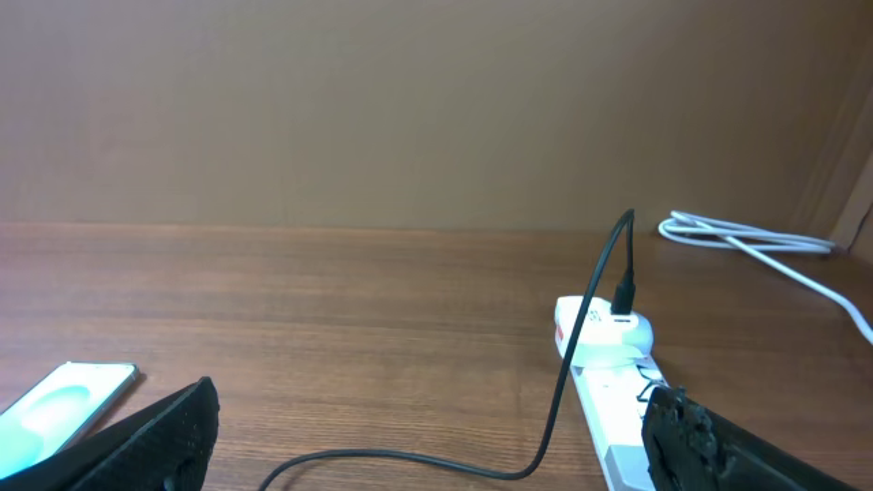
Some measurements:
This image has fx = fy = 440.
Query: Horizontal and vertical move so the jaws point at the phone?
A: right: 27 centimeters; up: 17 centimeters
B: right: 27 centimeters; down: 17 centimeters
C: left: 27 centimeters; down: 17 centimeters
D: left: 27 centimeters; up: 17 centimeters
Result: C
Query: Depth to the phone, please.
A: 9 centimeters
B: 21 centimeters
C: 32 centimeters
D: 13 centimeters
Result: C
